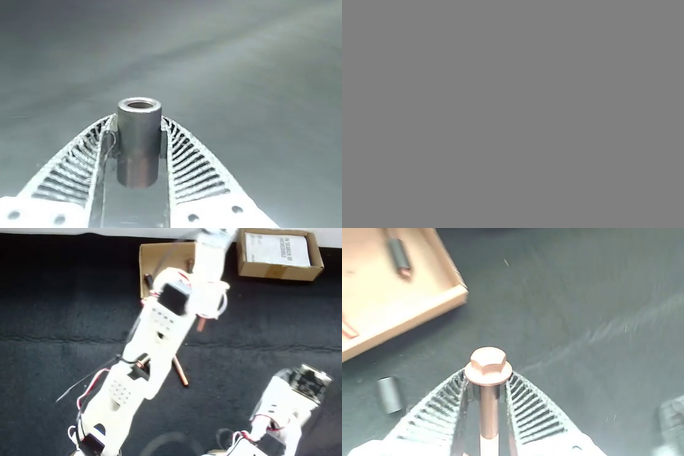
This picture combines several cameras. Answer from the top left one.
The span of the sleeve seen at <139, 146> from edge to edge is 1.8 cm.
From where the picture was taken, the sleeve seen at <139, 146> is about 11.6 cm away.
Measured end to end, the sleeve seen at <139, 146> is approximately 3.9 cm.
